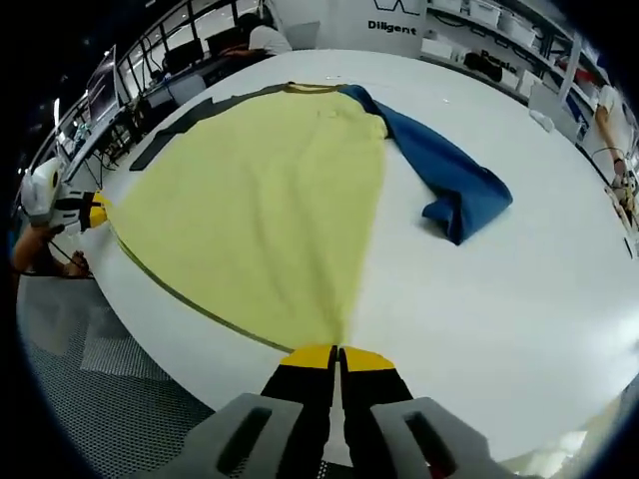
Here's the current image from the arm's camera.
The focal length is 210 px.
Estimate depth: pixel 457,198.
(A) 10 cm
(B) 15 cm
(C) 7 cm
B
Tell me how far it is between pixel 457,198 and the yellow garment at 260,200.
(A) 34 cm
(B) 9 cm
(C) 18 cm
C
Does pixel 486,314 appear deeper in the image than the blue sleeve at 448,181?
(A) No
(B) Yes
A
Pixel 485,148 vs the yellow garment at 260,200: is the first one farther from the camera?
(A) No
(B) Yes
B
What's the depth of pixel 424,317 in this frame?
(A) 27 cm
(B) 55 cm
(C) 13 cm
C
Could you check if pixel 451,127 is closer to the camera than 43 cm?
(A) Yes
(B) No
A
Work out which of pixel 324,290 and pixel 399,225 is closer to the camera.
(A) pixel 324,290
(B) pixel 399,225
A
